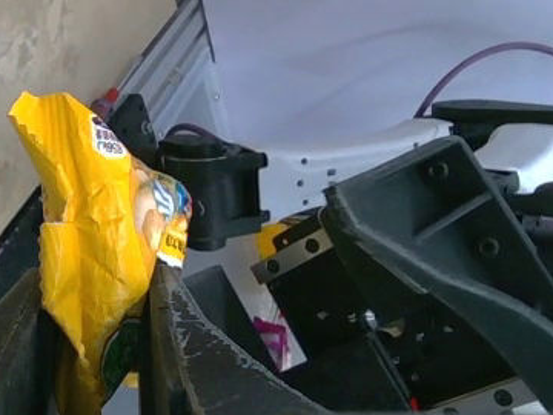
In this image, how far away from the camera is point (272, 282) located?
0.293 m

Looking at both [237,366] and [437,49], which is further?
[437,49]

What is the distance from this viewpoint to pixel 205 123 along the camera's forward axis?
0.821m

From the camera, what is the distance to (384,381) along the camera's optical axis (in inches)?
10.67

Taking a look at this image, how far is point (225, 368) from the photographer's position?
0.287 feet

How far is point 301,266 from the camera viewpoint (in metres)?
0.287

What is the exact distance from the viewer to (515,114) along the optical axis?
1.965 feet

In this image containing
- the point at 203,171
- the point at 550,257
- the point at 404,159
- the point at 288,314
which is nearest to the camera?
the point at 404,159

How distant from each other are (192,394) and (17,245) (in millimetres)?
448

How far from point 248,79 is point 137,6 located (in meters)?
0.218

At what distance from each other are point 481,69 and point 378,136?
0.227 meters

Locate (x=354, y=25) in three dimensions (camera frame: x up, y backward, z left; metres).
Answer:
(0.204, -0.758, -0.083)

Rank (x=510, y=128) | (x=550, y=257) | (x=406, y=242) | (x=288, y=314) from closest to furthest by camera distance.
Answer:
(x=406, y=242)
(x=288, y=314)
(x=550, y=257)
(x=510, y=128)

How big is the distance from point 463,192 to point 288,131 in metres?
0.641

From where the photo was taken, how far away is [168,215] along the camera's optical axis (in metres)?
0.143

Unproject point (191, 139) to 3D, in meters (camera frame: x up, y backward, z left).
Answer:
(0.057, -0.550, 0.072)

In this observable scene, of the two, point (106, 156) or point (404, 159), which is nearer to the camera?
point (106, 156)

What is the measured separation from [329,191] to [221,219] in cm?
34.1

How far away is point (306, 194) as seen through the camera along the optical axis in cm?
55.5

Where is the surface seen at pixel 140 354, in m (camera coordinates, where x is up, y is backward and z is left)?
(-0.028, -0.123, 0.026)

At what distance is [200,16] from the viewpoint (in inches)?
30.73

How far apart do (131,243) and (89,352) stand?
21mm

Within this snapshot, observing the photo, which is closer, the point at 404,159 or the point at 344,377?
the point at 404,159
